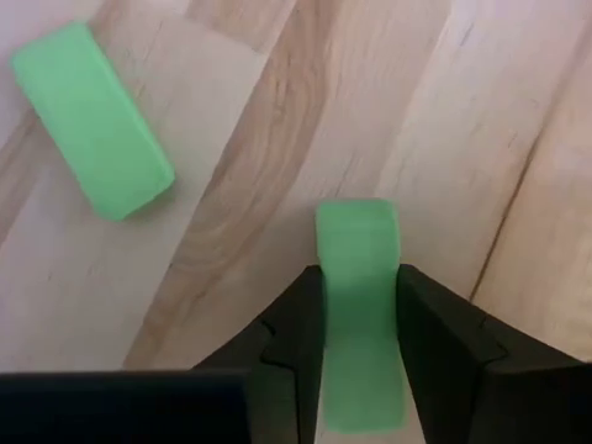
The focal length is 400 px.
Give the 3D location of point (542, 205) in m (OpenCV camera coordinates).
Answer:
(0.073, -0.005, 0.113)

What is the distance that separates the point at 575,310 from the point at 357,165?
0.08 meters

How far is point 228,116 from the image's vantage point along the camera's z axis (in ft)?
0.38

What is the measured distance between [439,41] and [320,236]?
2.79 inches

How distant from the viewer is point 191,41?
0.12 metres

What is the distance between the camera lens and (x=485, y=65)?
117 millimetres

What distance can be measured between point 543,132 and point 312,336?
0.09 meters

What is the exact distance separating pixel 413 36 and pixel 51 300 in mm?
128

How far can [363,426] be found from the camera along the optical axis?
0.328 feet

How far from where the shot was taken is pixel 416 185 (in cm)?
11.4

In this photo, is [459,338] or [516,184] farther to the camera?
[516,184]

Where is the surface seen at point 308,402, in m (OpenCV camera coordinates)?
(0.002, 0.033, 0.073)

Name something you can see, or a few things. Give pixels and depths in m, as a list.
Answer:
- light-green block (357, 313): 0.100 m
- wooden table (244, 185): 0.115 m

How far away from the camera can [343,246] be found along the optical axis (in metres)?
0.10

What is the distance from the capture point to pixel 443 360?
70 mm

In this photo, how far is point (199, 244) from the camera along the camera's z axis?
0.11 m

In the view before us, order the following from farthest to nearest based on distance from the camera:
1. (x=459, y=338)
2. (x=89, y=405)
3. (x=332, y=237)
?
(x=332, y=237) > (x=459, y=338) > (x=89, y=405)

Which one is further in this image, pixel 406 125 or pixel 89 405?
pixel 406 125
